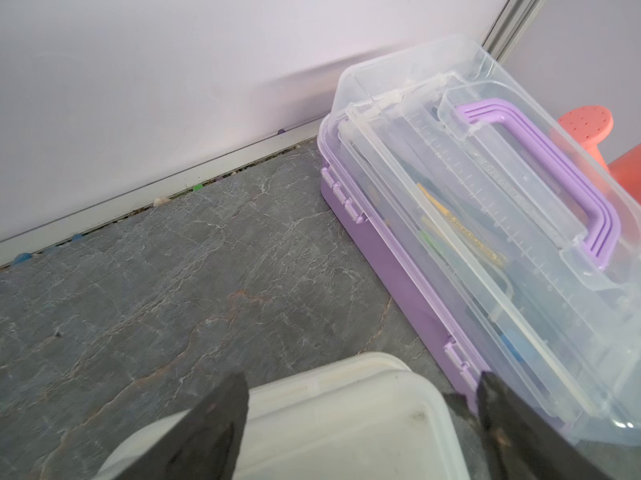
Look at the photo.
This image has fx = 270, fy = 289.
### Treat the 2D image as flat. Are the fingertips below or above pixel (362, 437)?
Above.

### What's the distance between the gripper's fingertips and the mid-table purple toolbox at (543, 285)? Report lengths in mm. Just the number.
135

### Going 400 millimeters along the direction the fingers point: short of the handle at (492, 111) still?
No.

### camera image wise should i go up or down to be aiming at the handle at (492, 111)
up

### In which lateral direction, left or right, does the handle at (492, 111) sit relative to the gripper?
right

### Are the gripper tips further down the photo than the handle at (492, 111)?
Yes.

